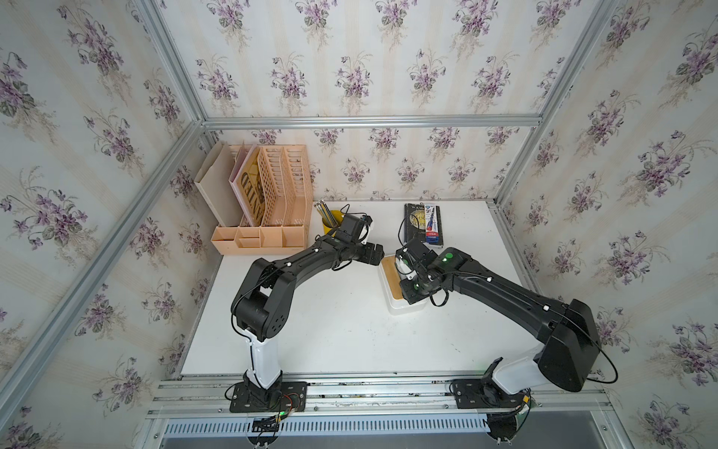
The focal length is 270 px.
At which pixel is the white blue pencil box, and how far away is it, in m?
(431, 213), 1.144 m
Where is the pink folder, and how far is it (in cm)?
(244, 152), 103.7 cm
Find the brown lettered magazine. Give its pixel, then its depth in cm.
(249, 177), 95.4 cm
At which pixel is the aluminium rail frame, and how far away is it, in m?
(565, 411), 0.763 m
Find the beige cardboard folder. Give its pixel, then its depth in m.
(212, 177), 0.873 m
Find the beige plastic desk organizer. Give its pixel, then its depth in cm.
(275, 182), 117.0 cm
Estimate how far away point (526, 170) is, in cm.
109.9
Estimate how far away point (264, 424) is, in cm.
72.1
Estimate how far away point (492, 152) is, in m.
1.097
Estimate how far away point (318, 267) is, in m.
0.624
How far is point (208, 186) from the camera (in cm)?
87.6
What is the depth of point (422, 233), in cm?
109.2
